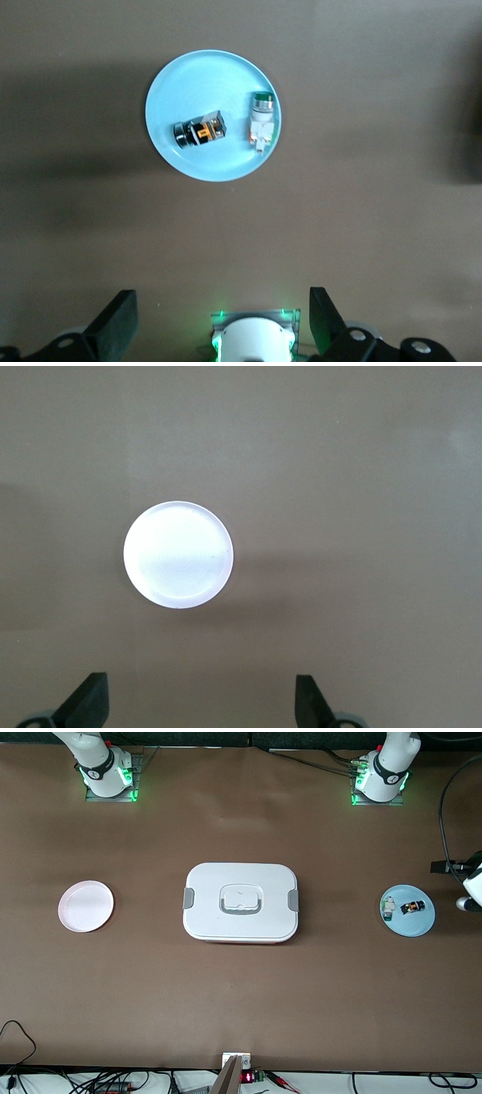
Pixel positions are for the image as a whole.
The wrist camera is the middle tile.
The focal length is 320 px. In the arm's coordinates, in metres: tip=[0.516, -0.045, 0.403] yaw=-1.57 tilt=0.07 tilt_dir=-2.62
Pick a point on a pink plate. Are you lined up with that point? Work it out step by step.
Pink plate: at (176, 554)
Going straight down, the gripper lands at: (209, 560)
Offset right in the image ≈ -0.057 m
Offset up in the image ≈ 0.010 m
Image right, in the arm's axes = (cos(yaw), sin(yaw)) = (cos(-1.57), sin(-1.57)) = (0.001, -1.000)
Image up, in the arm's axes = (-sin(yaw), cos(yaw)) = (1.000, 0.001)
Move = offset right × image right + offset up × image up = -0.057 × (0.001, -1.000) + 0.010 × (1.000, 0.001) = (0.010, 0.057) m
Target = tip + move = (0.516, -0.045) + (0.010, 0.057) = (0.526, 0.012) m
Distance to move = √(0.010² + 0.057²) = 0.058 m
Lined up (within 0.02 m)? 0.058 ≥ 0.02, so no
